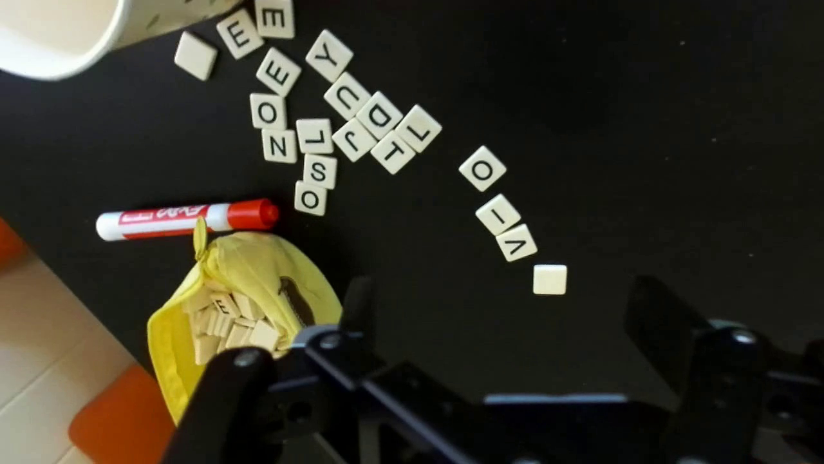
Depth of the small block near (380, 116) from the viewer (mm)? Tell me briefly.

256 millimeters, roughly.

Distance from camera: which is greater, the yellow banana-shaped pouch near (277, 264) or the cup near (138, 26)? Tell me briefly.

The yellow banana-shaped pouch is the farther one.

What does the small block near (380, 116) measure across (mm)? Tell me briefly.

Around 19 millimeters across.

